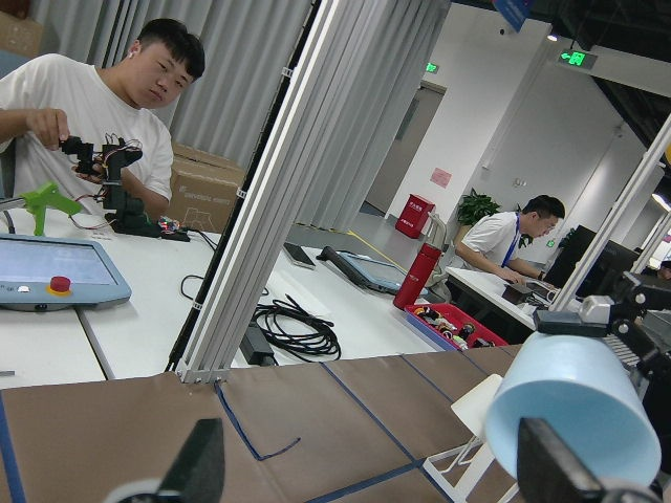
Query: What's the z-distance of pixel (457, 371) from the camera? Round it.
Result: 108 centimeters.
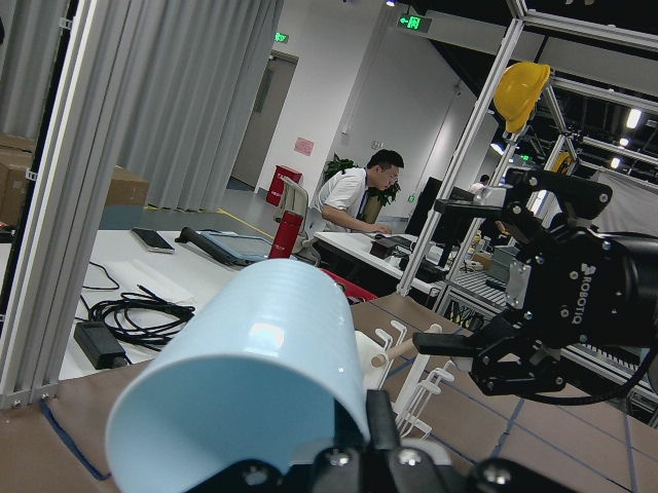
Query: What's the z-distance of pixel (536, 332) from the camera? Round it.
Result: 31 centimeters.
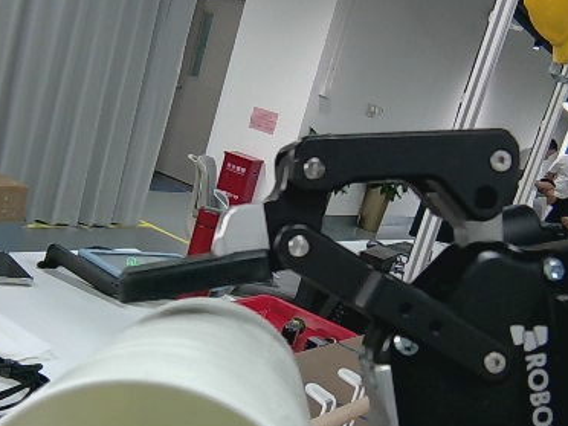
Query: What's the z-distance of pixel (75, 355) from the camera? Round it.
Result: 109 centimeters.
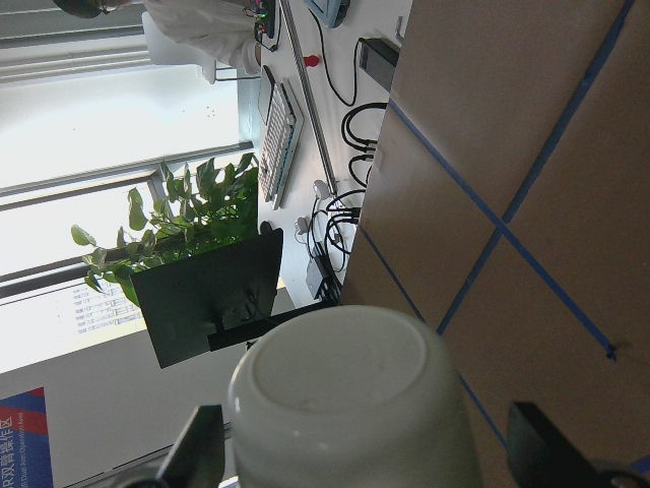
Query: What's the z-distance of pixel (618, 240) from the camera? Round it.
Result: 38 centimeters.
